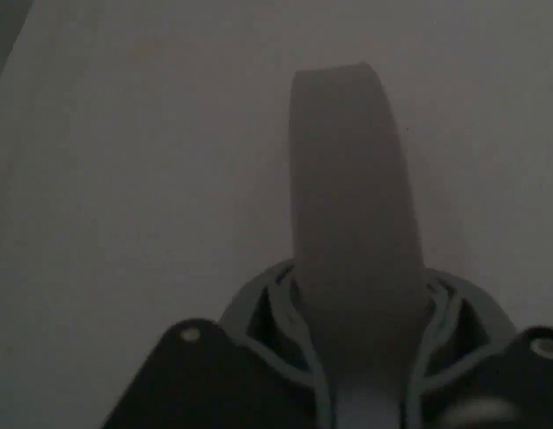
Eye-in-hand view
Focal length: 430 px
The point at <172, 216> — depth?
18.8 cm
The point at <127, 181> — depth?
19.9 cm
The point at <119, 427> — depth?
6.9 cm
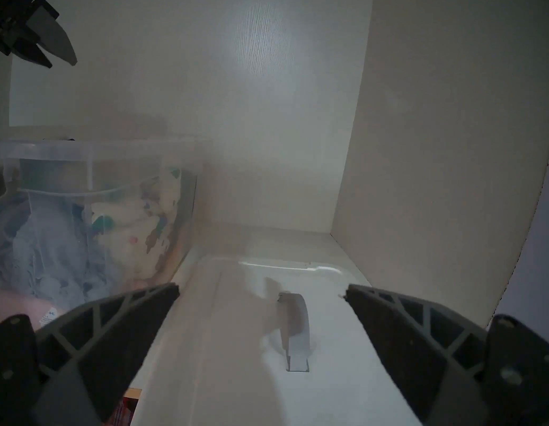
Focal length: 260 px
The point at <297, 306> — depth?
31.4 cm
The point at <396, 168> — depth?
47.0 cm
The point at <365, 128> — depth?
60.1 cm
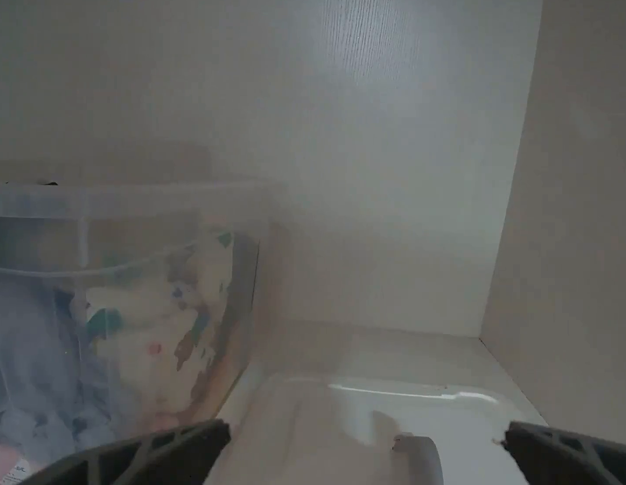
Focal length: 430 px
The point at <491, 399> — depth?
47.2 cm
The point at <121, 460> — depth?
7.8 cm
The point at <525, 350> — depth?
53.5 cm
